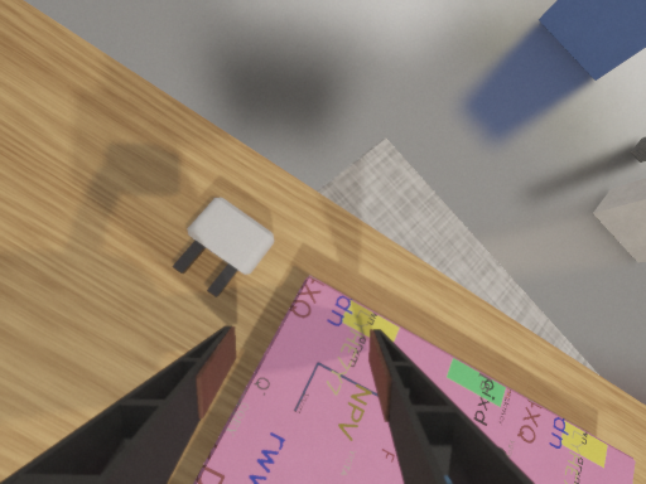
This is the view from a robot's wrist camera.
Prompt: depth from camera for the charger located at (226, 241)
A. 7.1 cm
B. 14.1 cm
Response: B. 14.1 cm

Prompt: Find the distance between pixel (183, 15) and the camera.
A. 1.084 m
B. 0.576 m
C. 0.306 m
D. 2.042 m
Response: A. 1.084 m

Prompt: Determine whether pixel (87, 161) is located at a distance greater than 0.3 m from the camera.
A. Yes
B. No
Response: B. No

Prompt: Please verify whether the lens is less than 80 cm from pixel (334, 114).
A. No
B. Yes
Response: A. No

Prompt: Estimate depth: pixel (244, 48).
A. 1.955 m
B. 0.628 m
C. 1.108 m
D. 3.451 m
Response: C. 1.108 m

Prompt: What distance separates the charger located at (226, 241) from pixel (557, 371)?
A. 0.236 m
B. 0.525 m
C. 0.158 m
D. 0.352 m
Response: A. 0.236 m

